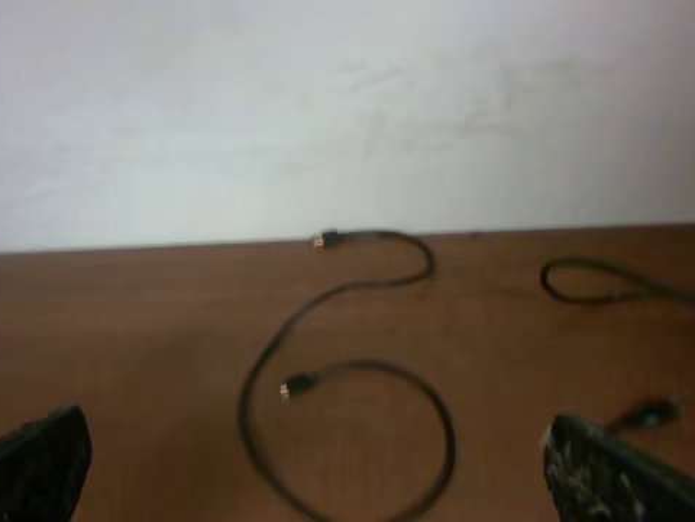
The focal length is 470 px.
Seen from the camera, point (x=171, y=138) lies at a depth of 0.512 m.
The distance between the lens and point (x=129, y=480) is 0.371 m.
Ranking point (x=215, y=403) and point (x=362, y=283) by depth, the farther comes out as point (x=362, y=283).
When point (x=406, y=144) and point (x=138, y=396) are compared by distance to the camera, the closer is point (x=138, y=396).
The distance between the camera and point (x=607, y=332) comes out to 0.449 m.
distance from point (x=171, y=138) to point (x=138, y=396) is roughly 0.276 m
